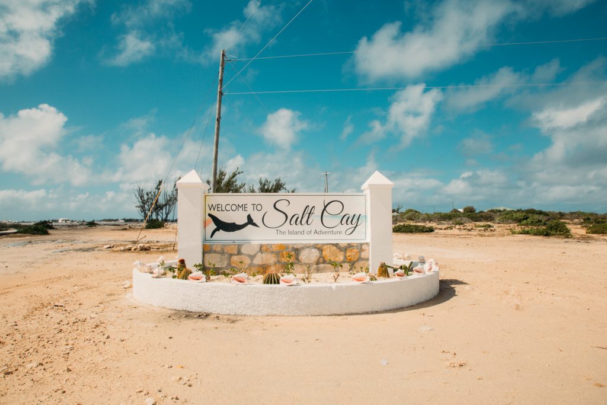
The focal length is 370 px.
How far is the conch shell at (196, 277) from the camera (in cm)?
694.1
